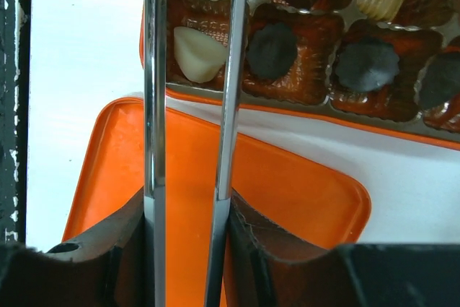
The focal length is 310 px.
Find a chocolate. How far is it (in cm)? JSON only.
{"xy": [273, 48], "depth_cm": 16.7}
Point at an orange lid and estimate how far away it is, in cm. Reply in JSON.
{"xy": [313, 200], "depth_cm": 20.6}
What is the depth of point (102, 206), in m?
0.225
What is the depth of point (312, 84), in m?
0.164
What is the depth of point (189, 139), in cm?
20.5
